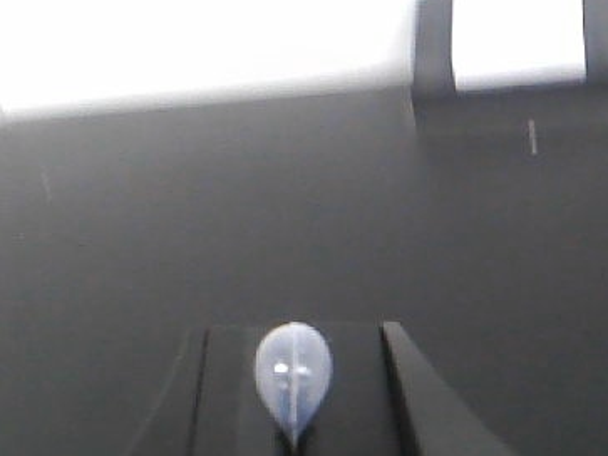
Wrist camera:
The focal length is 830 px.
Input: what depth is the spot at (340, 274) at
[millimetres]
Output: 447 mm
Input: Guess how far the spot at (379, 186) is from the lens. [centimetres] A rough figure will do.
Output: 52 cm
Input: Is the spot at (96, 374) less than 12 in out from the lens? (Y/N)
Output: N
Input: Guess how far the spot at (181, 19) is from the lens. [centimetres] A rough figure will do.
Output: 69 cm
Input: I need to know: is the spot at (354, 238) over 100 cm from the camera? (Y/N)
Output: N
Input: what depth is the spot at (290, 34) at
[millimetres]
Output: 672 mm
